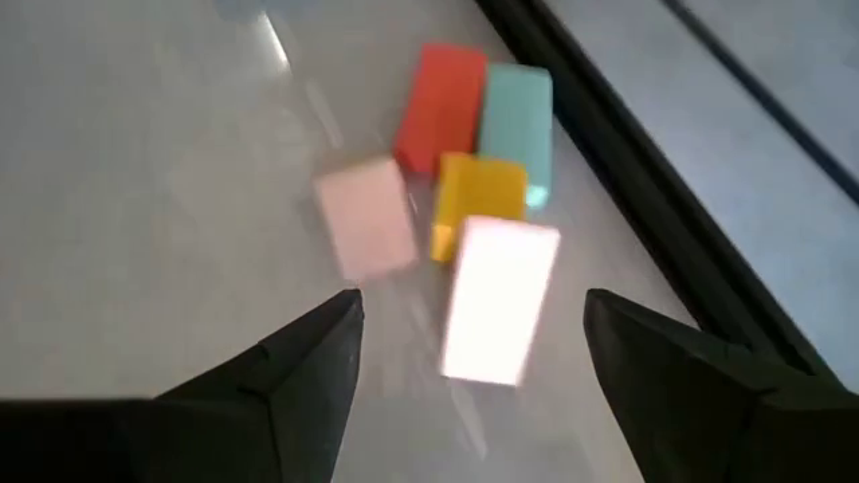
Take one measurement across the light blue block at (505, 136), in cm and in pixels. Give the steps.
Real size: about 2.9 cm
Opposite edges: (479, 136), (550, 136)
Size in pixels = 550 - 479 = 71 px
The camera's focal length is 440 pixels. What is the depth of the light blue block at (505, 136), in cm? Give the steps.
Depth = focal length * real size / size in pixels = 440 * 2.9 / 71 = 18.0 cm
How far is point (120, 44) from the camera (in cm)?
21.0
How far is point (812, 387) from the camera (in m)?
0.060
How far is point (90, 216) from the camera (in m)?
0.173
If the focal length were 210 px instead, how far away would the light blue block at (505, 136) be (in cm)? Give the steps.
Depth = focal length * real size / size in pixels = 210 * 2.9 / 71 = 8.6 cm
